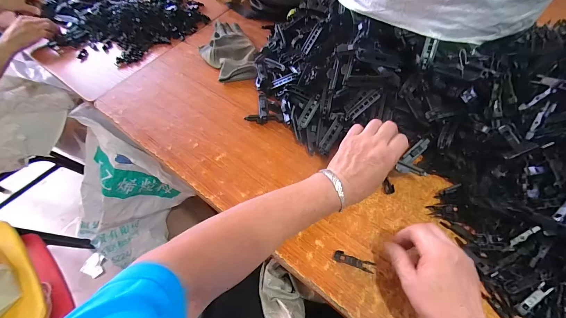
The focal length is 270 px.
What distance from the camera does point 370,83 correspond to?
1.476 feet

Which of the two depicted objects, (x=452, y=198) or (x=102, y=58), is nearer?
(x=452, y=198)

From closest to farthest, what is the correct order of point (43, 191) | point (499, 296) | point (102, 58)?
point (499, 296) → point (102, 58) → point (43, 191)

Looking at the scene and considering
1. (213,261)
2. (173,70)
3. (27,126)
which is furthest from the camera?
(27,126)

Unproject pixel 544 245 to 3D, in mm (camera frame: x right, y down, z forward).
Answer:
(323, 107, 336)

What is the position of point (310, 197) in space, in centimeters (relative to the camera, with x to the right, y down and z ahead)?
(3.4, 4.8, 34.2)

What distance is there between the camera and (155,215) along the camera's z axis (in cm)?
97.3

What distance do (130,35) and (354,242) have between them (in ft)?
2.418

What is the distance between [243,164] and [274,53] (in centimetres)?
26.4

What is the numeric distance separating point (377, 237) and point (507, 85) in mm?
288

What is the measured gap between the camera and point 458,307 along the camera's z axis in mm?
267

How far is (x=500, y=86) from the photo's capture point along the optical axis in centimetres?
39.4

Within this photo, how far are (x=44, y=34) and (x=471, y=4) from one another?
956mm

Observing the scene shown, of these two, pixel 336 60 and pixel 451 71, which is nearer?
pixel 451 71

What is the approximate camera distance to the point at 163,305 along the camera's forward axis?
0.212 m

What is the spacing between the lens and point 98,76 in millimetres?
669

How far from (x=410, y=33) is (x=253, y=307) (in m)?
0.526

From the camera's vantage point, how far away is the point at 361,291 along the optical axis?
14.19 inches

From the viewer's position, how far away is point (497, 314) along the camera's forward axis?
33.5 centimetres

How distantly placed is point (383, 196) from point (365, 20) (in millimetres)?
304

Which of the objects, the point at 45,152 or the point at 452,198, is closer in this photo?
the point at 452,198

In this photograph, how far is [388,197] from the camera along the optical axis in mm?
430

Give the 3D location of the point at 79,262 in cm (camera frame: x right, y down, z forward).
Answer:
(-81.0, 41.3, 108.3)
